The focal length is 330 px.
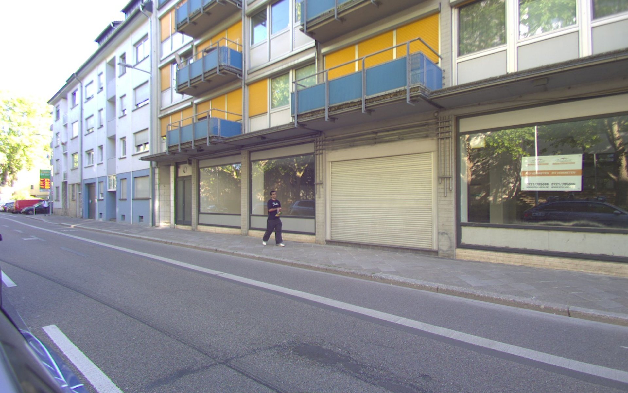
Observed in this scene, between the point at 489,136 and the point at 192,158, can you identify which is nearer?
the point at 489,136

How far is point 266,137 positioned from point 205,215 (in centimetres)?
606

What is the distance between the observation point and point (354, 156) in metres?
9.79

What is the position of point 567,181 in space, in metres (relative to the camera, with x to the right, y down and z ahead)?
(5.15, -0.26, 6.50)

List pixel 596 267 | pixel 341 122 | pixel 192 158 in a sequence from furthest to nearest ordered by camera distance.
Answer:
pixel 192 158 > pixel 341 122 > pixel 596 267

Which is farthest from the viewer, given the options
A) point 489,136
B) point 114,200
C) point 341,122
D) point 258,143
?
point 114,200

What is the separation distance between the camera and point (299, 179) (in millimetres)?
21193

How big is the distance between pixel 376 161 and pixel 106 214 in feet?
76.1

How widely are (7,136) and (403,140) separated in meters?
95.2

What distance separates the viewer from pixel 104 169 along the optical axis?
24.8 meters

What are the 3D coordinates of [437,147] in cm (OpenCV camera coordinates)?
(321, -115, 814)

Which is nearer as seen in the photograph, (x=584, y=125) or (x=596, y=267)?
(x=596, y=267)

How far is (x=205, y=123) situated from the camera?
41.3 ft

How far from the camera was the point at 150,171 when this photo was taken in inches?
729

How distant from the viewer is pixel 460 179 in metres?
7.73

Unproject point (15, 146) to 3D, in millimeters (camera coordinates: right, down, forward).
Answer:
(-63954, -10276, 70972)

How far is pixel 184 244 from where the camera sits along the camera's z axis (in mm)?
11972

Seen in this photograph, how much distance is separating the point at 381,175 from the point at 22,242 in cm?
1456

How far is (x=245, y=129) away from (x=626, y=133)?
38.0 ft

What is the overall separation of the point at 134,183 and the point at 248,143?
40.6 ft

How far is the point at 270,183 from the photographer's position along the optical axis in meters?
19.3

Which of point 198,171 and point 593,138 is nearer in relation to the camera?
point 593,138

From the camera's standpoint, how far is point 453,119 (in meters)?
7.78
